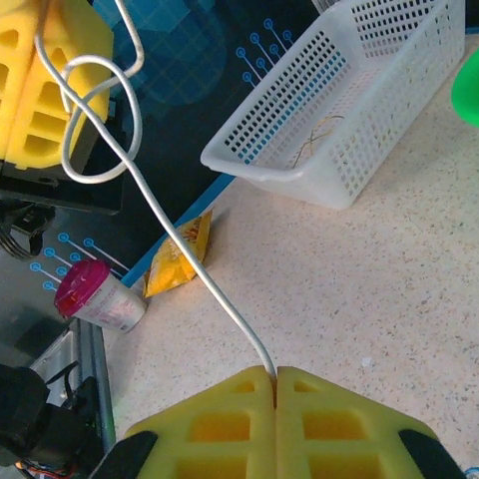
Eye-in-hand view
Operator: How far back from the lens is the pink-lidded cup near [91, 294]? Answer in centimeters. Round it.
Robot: 54 cm
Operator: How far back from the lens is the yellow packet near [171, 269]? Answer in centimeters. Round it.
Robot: 57 cm
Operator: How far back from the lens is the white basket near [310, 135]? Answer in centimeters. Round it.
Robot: 62 cm
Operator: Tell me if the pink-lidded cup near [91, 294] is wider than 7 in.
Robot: no
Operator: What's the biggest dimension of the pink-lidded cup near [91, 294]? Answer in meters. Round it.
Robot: 0.12 m
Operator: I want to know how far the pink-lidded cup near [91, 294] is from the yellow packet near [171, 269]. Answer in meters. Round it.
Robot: 0.11 m
